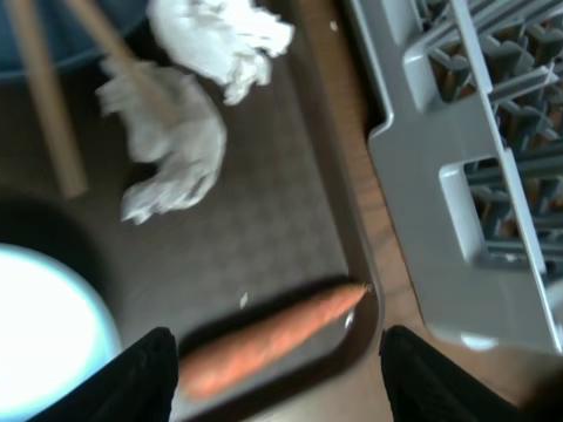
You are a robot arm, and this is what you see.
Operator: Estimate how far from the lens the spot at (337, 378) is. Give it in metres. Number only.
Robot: 0.247
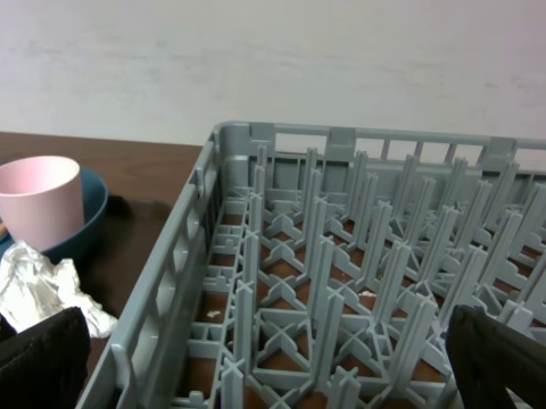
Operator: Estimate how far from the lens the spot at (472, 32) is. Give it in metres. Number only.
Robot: 0.510
